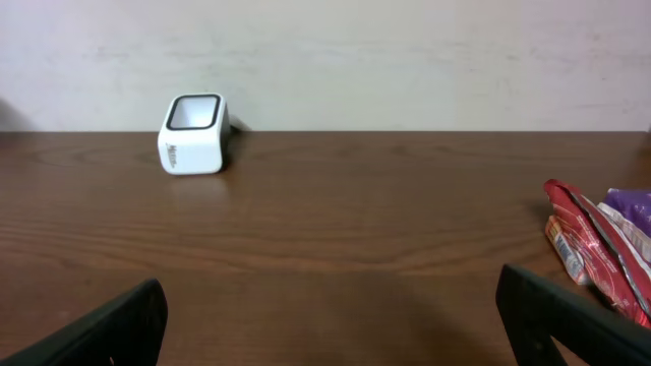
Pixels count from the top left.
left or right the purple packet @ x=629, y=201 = right
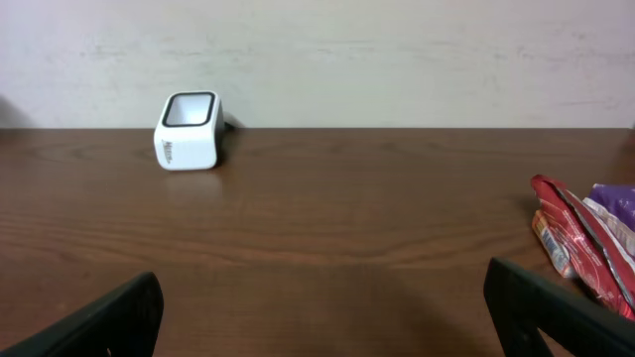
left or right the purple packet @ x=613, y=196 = right
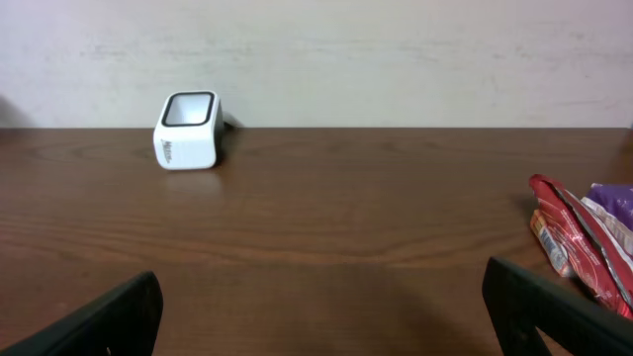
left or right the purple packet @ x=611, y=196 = right
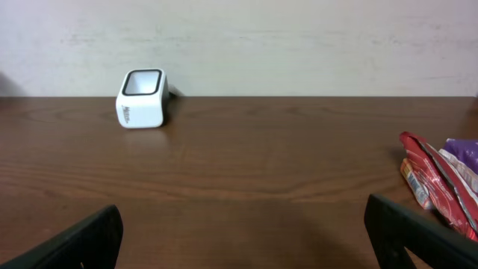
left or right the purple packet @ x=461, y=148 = right
